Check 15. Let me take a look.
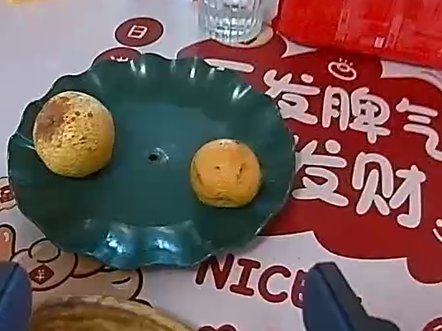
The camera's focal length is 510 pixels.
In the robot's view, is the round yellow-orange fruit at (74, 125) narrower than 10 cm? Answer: Yes.
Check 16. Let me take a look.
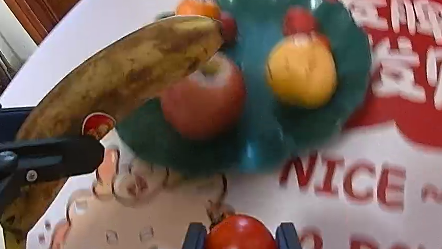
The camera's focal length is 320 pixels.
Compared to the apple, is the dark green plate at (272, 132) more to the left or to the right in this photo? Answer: right
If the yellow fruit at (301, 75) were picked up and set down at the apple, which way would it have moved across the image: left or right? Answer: left
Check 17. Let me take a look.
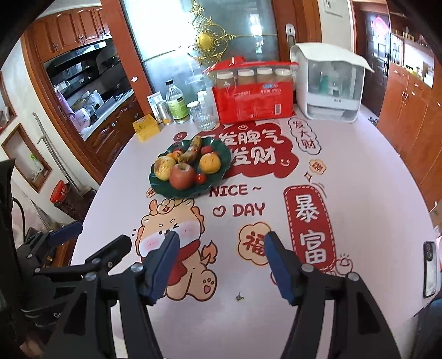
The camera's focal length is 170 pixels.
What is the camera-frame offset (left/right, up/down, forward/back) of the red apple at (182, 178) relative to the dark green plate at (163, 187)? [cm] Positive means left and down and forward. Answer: [-6.3, -2.0, -4.5]
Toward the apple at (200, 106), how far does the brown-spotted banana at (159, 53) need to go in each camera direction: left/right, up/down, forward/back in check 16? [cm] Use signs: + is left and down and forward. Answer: [-0.7, 1.1, 8.8]
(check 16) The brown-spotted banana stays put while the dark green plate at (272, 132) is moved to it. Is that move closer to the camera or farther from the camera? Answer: closer
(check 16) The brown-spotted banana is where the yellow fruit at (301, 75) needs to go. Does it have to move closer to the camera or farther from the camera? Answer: closer
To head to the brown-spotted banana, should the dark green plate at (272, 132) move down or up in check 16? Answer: up
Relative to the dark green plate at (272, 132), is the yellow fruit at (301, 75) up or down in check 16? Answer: up
